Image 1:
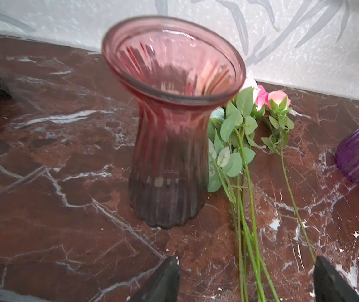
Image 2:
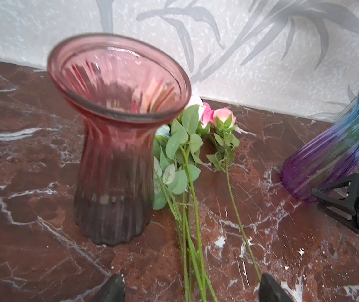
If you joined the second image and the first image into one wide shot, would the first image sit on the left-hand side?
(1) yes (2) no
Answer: 1
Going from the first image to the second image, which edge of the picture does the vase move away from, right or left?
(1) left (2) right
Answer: 2
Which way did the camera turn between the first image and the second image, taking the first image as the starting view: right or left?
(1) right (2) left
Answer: 1
